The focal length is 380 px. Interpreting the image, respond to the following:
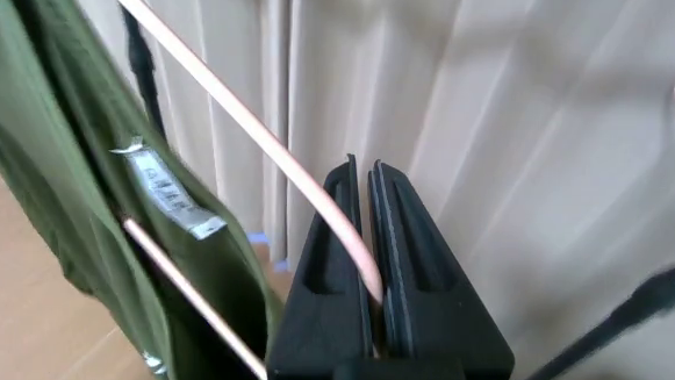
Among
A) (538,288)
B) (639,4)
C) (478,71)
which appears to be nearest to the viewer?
(639,4)

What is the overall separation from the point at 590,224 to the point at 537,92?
0.30m

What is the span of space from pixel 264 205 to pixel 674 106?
90.0 centimetres

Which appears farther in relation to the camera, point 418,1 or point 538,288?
point 538,288

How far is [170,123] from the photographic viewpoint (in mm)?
1009

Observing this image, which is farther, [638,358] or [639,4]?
[638,358]

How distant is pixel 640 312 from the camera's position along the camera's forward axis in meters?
0.39

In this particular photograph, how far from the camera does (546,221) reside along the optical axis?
2.389 ft

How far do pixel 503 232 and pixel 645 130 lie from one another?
1.071 feet

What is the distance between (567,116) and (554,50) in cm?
10.9

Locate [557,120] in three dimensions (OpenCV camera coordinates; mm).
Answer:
(342, -109, 587)

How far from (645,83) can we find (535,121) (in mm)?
141

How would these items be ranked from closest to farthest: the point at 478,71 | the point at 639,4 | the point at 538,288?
the point at 639,4
the point at 478,71
the point at 538,288

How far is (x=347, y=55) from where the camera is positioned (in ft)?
2.26

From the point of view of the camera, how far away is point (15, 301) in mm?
1030

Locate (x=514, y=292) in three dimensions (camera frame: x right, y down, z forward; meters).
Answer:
(0.423, 0.245, 0.906)

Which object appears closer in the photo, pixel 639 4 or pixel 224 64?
pixel 639 4

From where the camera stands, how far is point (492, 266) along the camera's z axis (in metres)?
0.89

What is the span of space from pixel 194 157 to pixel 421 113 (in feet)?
2.24

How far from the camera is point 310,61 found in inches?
26.49

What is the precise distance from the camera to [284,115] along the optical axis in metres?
0.83

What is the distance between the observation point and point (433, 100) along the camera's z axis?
674 millimetres

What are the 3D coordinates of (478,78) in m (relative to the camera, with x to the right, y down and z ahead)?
(0.232, -0.184, 0.625)
